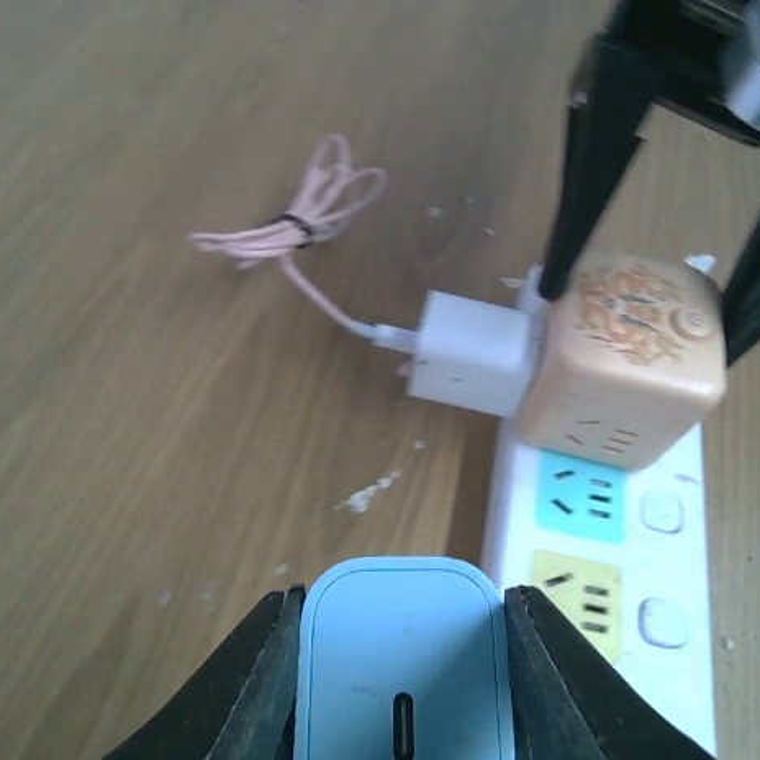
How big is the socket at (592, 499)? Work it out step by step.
True size ≈ 3.2 cm
Edge pixels: (539, 489), (622, 505)
Size in the image = √((622 − 539)² + (505 − 489)²) = 85 px
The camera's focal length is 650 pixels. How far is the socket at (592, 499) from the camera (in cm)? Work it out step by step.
Distance from the camera = focal length × true size / size in the image = 650 × 3.2 / 85 = 24.5 cm
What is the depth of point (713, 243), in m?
0.363
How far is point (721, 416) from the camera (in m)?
0.303
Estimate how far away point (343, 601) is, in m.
0.085
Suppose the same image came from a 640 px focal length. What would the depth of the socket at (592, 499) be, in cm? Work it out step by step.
Distance from the camera = focal length × true size / size in the image = 640 × 3.2 / 85 = 24.1 cm
